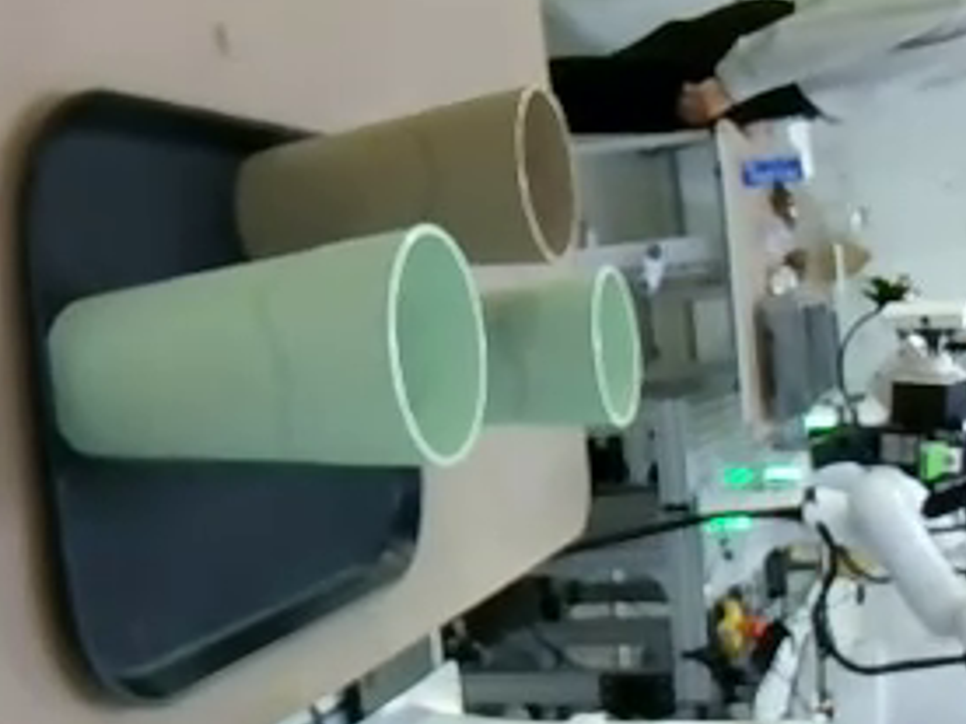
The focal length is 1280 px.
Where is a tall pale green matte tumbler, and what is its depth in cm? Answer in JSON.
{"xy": [330, 355], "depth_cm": 43.1}
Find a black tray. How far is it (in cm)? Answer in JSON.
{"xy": [183, 564], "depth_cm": 56.6}
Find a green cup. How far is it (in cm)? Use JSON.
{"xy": [565, 330], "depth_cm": 65.2}
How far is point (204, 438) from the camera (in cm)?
46.8
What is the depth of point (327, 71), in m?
0.751
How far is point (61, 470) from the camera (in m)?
0.488
